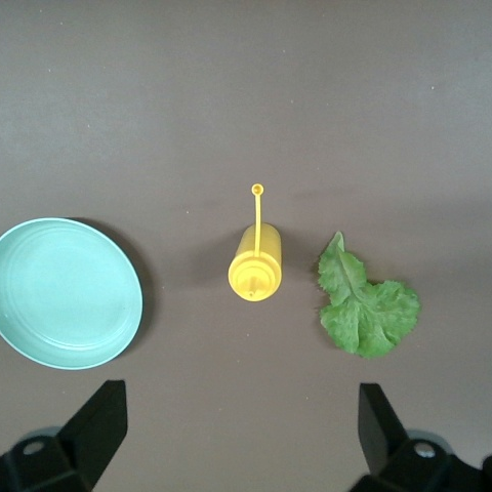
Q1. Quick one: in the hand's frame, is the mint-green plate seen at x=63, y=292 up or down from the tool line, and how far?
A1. In the tool frame, the vertical correction needed to align with the mint-green plate seen at x=63, y=292 is 3.7 centimetres down.

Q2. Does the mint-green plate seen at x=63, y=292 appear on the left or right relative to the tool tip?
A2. Pretty sure it's left.

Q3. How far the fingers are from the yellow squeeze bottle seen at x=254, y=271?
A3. I'd put it at 18.1 centimetres.

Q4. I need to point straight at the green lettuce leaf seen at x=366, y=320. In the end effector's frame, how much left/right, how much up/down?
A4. The gripper should go 13.3 centimetres right and 7.0 centimetres down.

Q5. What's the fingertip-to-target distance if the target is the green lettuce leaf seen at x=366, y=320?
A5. Estimated at 36.2 centimetres.

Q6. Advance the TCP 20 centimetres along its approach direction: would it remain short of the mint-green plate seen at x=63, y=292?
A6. Yes

